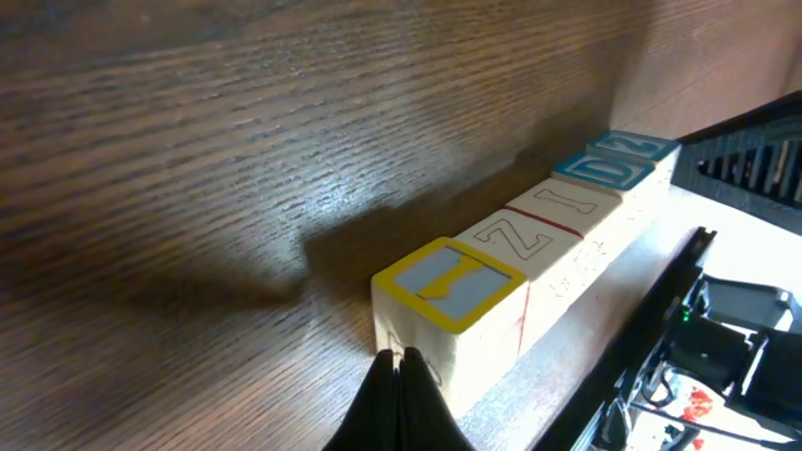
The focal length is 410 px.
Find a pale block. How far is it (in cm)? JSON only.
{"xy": [449, 293], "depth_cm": 9.6}
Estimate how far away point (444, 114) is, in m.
0.101
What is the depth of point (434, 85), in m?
0.095
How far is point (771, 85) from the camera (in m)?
0.476
